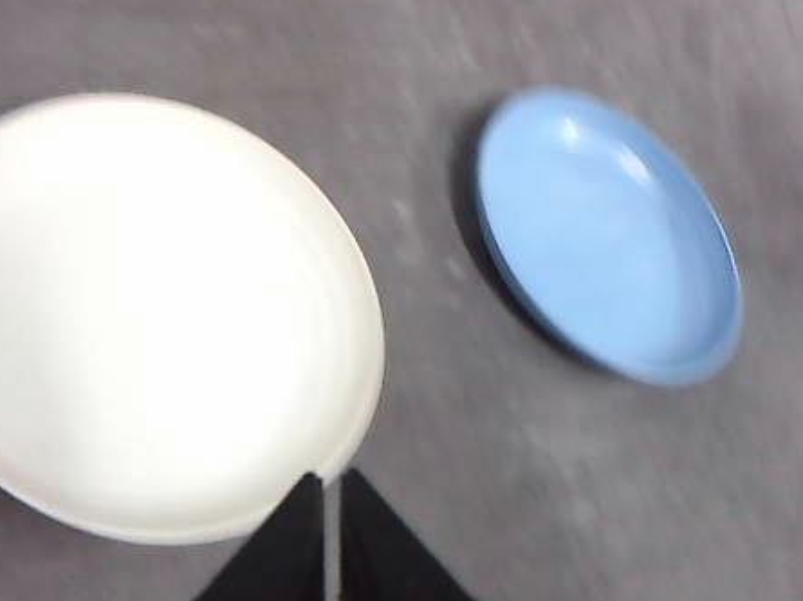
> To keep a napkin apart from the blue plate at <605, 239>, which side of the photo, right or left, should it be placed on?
Left
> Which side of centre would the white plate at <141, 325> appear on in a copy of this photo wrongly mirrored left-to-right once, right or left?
Right
